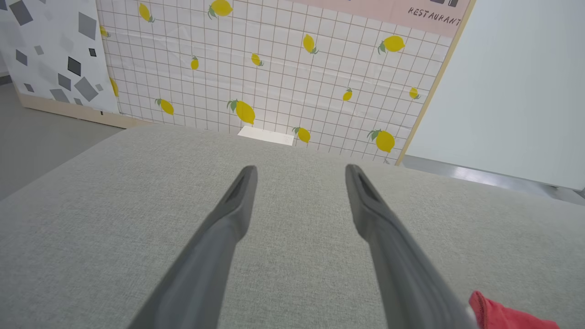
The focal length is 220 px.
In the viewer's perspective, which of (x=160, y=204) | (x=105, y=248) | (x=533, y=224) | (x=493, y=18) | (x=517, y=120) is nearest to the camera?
(x=105, y=248)

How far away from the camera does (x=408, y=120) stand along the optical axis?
0.880 meters

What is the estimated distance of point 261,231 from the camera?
238 mm

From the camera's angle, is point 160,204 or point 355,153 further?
point 355,153

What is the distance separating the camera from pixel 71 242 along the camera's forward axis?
0.199 metres

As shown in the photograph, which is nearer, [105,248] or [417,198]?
[105,248]

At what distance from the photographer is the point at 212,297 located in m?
0.063

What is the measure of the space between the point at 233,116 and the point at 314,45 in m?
0.432

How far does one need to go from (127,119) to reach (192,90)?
383mm

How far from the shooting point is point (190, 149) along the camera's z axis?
1.184ft

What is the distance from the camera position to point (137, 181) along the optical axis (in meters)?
0.279

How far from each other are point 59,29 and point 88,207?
1.078m

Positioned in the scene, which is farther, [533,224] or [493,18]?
[493,18]

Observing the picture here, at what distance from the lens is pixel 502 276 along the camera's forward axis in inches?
9.21

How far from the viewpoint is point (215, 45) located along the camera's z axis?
809 mm

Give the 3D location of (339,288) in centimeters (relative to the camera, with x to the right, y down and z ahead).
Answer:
(4.4, 12.0, 19.9)

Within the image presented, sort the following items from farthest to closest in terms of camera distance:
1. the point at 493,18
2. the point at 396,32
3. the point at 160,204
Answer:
the point at 493,18
the point at 396,32
the point at 160,204

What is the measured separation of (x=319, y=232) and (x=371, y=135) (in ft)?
2.515

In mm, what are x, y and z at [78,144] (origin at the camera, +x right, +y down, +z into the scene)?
(-916, -50, 919)

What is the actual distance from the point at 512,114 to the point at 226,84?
129.8 centimetres

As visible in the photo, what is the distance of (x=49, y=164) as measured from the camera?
0.795 m

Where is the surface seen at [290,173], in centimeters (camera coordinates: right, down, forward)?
(-0.2, 2.6, 34.1)

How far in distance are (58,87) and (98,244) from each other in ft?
4.106
